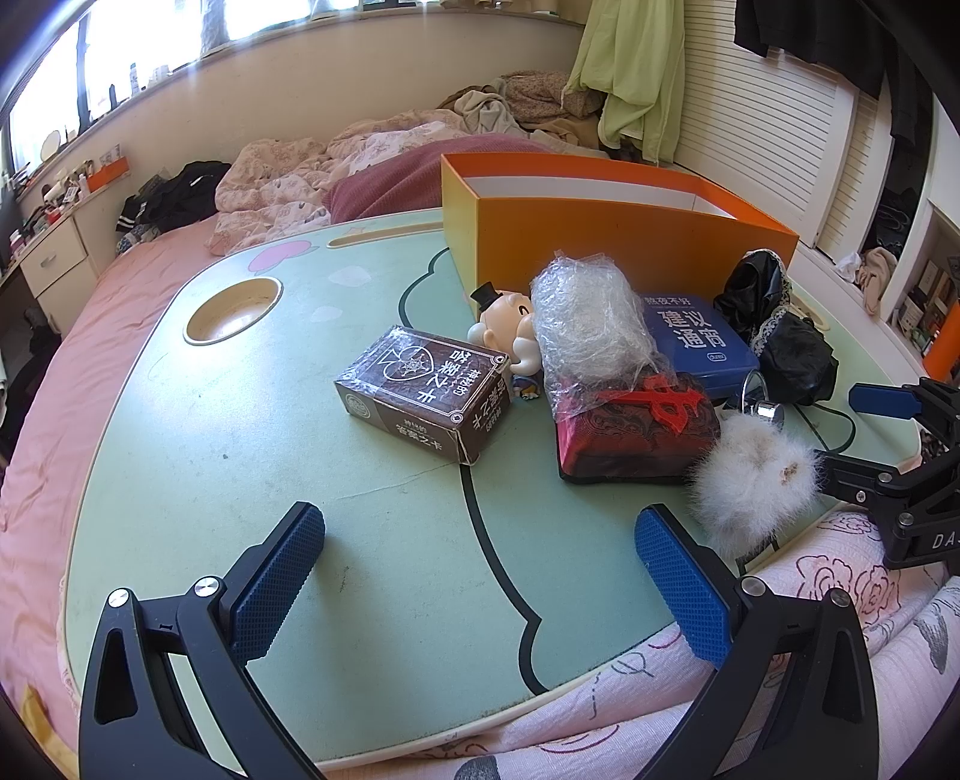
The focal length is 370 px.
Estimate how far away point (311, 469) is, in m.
0.126
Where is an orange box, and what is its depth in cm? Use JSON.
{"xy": [630, 222], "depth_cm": 15.6}
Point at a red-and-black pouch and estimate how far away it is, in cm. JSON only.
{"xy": [636, 432], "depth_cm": 11.5}
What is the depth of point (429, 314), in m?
0.192
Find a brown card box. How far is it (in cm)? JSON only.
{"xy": [420, 390], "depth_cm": 12.8}
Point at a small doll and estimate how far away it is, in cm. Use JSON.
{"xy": [510, 324], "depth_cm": 14.4}
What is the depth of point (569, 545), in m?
0.109
